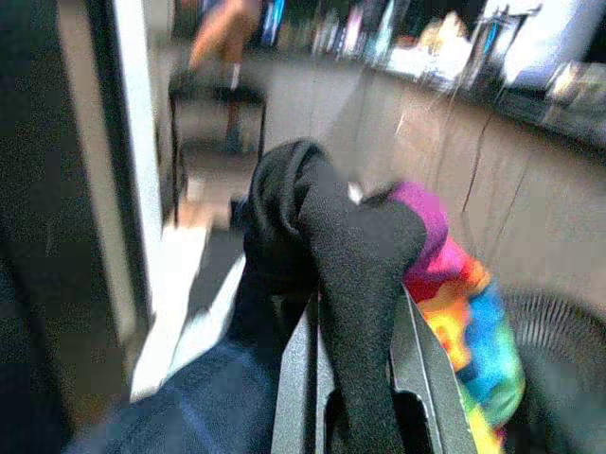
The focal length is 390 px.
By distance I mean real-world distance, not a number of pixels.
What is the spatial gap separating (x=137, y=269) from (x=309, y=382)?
41.63 inches

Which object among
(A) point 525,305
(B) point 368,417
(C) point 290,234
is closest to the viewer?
(B) point 368,417

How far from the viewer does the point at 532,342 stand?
0.611 metres

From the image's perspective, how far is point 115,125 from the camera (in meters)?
0.871

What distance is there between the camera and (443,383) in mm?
67

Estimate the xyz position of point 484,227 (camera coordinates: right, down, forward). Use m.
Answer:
(0.483, 0.001, 1.038)

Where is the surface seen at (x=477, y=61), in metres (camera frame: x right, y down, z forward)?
(0.671, -0.644, 1.493)

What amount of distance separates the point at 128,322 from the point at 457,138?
1.095 meters

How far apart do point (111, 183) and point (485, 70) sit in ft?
3.534

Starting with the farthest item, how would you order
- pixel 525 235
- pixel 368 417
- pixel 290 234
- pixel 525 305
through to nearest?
pixel 525 235
pixel 525 305
pixel 290 234
pixel 368 417

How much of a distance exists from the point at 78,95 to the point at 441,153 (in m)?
1.036

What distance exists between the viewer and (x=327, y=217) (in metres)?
0.087

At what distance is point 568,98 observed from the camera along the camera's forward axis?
119.7 centimetres

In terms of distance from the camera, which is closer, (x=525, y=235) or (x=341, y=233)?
(x=341, y=233)

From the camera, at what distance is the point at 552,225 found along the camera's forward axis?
2.715 ft

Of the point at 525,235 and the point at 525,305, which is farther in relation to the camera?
the point at 525,235

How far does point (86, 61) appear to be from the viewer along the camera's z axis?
787 millimetres

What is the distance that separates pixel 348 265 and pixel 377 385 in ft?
0.075

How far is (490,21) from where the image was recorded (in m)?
1.422

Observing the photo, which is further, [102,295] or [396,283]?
[102,295]

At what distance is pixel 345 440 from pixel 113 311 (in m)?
1.020

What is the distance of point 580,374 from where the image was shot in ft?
1.997

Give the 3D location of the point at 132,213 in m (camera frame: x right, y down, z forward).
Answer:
(-0.433, -0.035, 0.963)
